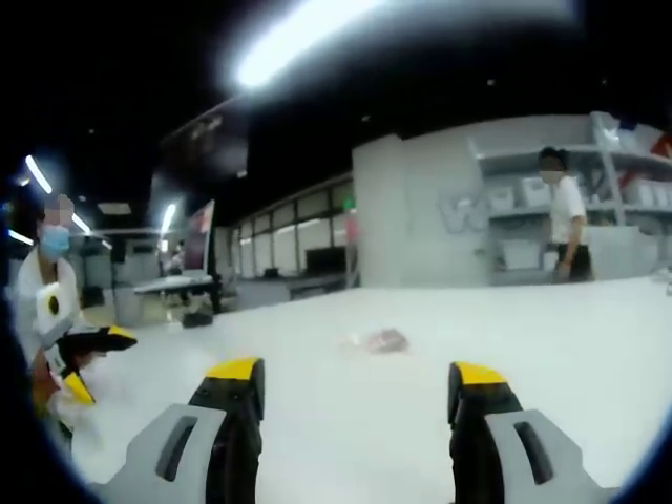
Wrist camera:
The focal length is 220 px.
The table at pixel 504,326 lies at a distance from pixel 275,326 of about 56 cm.
The nearer to the camera, of pixel 282,106 and the table at pixel 504,326, is the table at pixel 504,326.
The camera's distance to the bag at pixel 381,340 comes out to 35 cm.
